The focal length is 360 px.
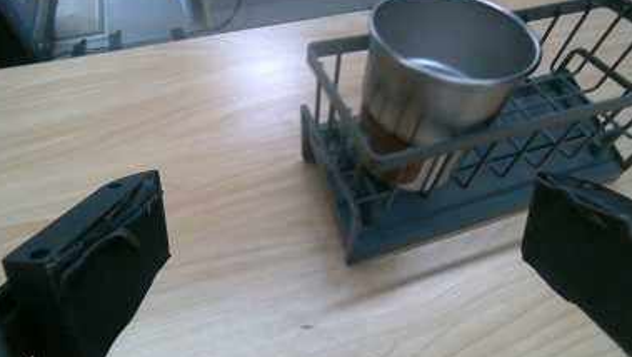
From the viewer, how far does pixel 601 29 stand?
16.59 inches

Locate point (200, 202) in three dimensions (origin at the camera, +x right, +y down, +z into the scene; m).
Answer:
(-0.083, 0.017, 0.257)

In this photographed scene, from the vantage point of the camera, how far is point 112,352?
0.197 metres

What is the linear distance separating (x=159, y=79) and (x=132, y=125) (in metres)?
0.063

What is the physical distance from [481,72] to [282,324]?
183 millimetres

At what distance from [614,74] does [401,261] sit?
0.689ft

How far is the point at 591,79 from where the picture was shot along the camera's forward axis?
36.5 centimetres

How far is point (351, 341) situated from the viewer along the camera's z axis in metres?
0.207

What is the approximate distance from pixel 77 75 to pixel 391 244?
32.5 centimetres

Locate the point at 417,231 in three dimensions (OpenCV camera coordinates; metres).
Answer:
(0.065, 0.034, 0.236)

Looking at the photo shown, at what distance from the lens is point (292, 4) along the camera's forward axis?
1.649 metres

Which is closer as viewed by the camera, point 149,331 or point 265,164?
point 149,331

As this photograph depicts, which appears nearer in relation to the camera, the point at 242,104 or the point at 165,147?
the point at 165,147

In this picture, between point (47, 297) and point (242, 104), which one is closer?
point (47, 297)

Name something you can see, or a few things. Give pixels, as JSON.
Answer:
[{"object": "cup", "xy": [446, 69]}]

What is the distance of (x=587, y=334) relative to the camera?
0.707ft

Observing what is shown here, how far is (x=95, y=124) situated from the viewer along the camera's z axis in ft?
0.979

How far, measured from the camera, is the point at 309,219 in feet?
0.830
